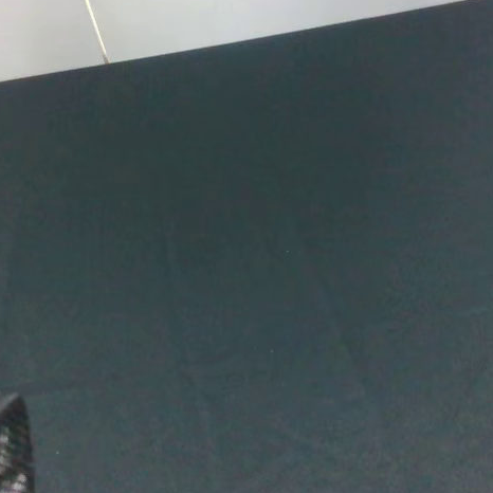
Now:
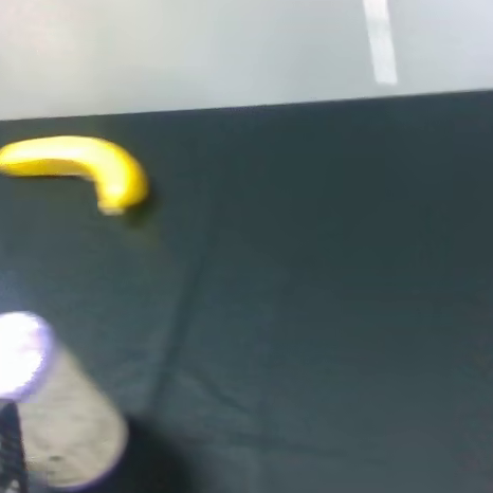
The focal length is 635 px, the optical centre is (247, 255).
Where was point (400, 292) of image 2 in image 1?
[142, 234]
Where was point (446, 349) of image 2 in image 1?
[186, 273]
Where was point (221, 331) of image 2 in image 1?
out of view
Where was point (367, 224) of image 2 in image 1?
[106, 181]
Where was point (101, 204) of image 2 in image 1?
out of view
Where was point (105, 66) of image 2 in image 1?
out of view
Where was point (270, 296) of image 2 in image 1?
[16, 261]
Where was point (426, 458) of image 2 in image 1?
[176, 367]
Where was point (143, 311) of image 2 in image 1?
out of view
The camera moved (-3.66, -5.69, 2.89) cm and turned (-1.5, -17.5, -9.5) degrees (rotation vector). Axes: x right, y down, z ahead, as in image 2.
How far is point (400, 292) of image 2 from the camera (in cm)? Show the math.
Match in image 1: (142, 234)
Lens distortion: small
With the camera's turn undone = (142, 234) rotated by (1.5, 17.5, 9.5) degrees = (343, 216)
Disparity in y = 216 - 292 = -76 px
Pixels from centre = 216 - 255 = -39 px
Depth = (focal length × move down - pixels from centre × move ahead) / disparity = (635 × (-5.69) - (-39) × 2.89) / (-76) = (-3613.15 - (-112.71)) / (-76) = -3500.44 / (-76) = 46.1 cm
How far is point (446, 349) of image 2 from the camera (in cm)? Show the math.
Match in image 1: (186, 273)
Lens distortion: small
With the camera's turn undone = (186, 273) rotated by (1.5, 17.5, 9.5) degrees = (380, 262)
Disparity in y = 262 - 349 = -87 px
Pixels from centre = 262 - 255 = 7 px
Depth = (focal length × move down - pixels from centre × move ahead) / disparity = (635 × (-5.69) - 7 × 2.89) / (-87) = (-3613.15 - 20.23) / (-87) = -3633.38 / (-87) = 41.8 cm
